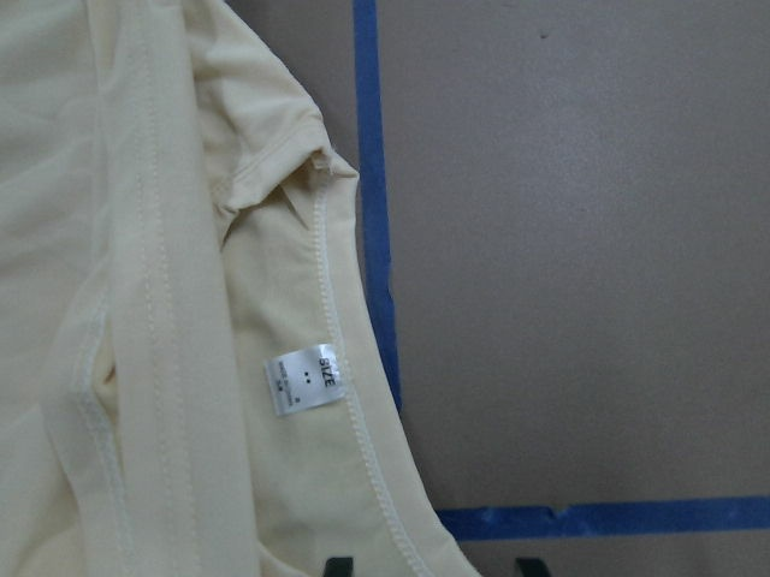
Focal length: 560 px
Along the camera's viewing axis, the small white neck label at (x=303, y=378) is 19.6 centimetres out.
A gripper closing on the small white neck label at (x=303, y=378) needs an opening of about 2.6 centimetres.
